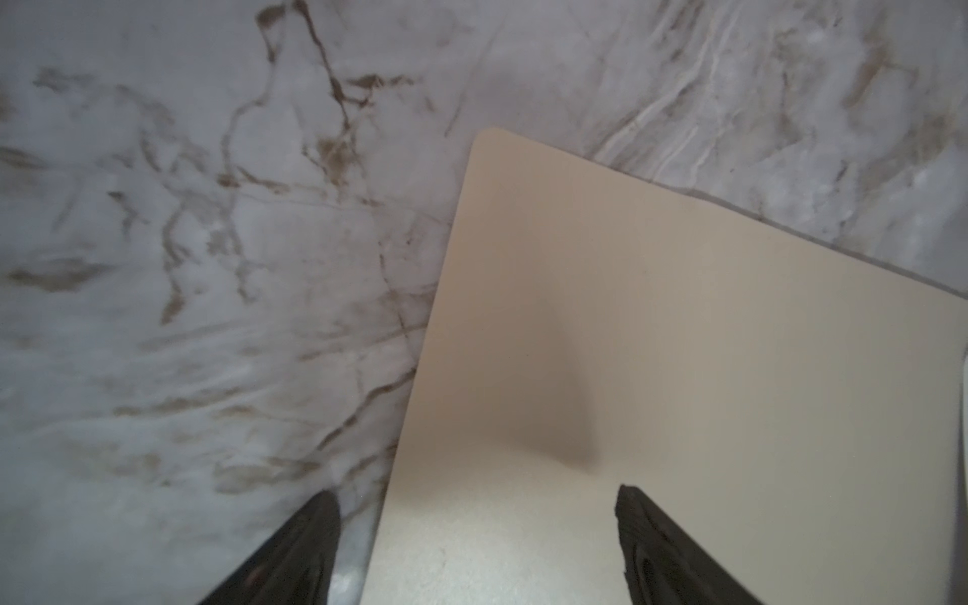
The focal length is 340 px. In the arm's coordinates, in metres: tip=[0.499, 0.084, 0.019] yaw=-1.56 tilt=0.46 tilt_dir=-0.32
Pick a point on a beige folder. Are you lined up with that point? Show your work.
Beige folder: at (660, 347)
Going straight down, the gripper lands at: (471, 500)
Gap right in the picture ≈ 0.061 m
Gap up in the picture ≈ 0.040 m
Picture right, in the arm's axes = (cos(yaw), sin(yaw)) = (cos(-1.56), sin(-1.56)) = (0.011, -1.000)
Picture up, in the arm's axes = (-sin(yaw), cos(yaw)) = (1.000, 0.011)
Move = gap right × picture right + gap up × picture up = 0.061 × (0.011, -1.000) + 0.040 × (1.000, 0.011) = (0.041, -0.061) m
New position = tip + move = (0.499, 0.084) + (0.041, -0.061) = (0.540, 0.023) m
Distance to move = √(0.041² + (-0.061)²) = 0.073 m
Lined up (within 0.02 m)? 0.073 ≥ 0.02, so no
